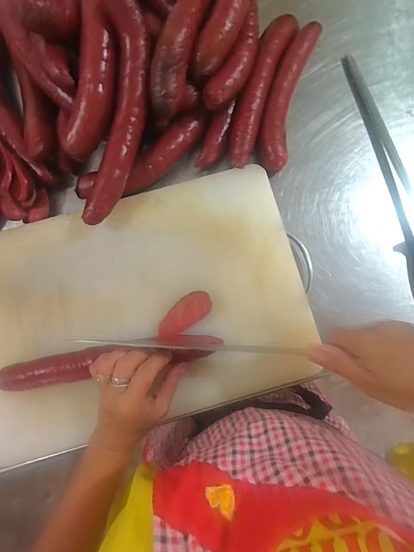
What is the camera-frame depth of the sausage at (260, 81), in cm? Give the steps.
Opposite edges: (288, 14), (232, 166)
Real size across the view ≈ 23.3 cm
Size in the image = √((288 − 232)² + (166 − 14)²) = 162 px
Focal length ≈ 290 px
Distance = focal length × real size ÷ size in the image = 290 × 23.3 ÷ 162 = 41.7 cm
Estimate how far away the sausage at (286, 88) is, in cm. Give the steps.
Opposite edges: (308, 23), (268, 174)
Real size across the view ≈ 23.3 cm
Size in the image = √((308 − 268)² + (174 − 23)²) = 156 px
Distance = focal length × real size ÷ size in the image = 290 × 23.3 ÷ 156 = 43.3 cm
